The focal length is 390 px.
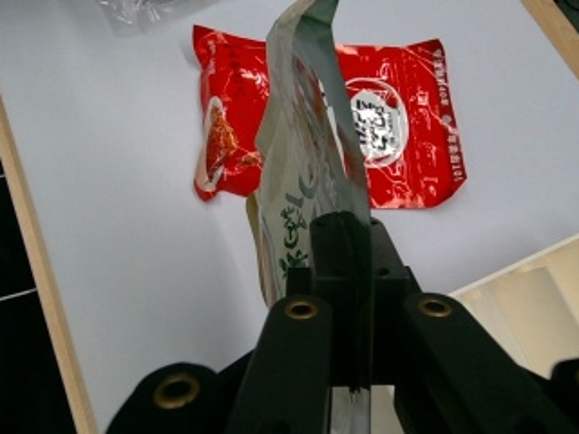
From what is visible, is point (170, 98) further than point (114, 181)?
Yes

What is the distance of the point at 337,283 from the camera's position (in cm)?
7.8

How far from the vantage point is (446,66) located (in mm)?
347

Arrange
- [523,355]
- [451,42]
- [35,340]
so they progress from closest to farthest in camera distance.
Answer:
[523,355]
[35,340]
[451,42]

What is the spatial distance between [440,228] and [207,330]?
19.4cm

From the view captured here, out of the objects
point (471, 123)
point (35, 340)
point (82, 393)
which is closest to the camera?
point (82, 393)

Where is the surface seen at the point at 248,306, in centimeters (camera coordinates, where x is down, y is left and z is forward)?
(6.1, 2.7, 27.2)

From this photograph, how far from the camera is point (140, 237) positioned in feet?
0.914

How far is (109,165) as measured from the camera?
29.4 cm

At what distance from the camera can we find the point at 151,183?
293 millimetres

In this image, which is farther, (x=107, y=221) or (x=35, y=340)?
(x=35, y=340)

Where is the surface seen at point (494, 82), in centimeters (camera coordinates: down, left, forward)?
(-13.2, -20.1, 37.3)

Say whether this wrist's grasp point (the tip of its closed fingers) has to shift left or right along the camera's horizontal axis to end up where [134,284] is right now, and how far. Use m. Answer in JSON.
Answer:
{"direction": "left", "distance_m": 0.117}

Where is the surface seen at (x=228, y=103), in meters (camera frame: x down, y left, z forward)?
(-0.085, 0.045, 0.298)

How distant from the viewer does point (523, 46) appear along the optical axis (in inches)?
15.59

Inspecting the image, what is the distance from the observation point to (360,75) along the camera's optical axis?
0.344m

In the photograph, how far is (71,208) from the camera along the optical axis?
28.0 cm

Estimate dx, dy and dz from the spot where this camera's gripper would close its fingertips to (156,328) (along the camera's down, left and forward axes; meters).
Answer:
(0.066, 0.101, 0.148)

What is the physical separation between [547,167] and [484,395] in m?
0.371

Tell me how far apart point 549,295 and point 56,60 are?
1.396 feet

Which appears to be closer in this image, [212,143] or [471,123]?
[212,143]

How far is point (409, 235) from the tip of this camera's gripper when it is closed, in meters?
0.210

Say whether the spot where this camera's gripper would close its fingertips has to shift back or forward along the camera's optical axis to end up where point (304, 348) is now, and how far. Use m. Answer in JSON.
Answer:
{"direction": "back", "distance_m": 0.051}

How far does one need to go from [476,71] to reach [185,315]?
345mm

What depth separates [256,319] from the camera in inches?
10.60

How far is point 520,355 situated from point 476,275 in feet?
0.209

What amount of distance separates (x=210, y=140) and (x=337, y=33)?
17.1 cm
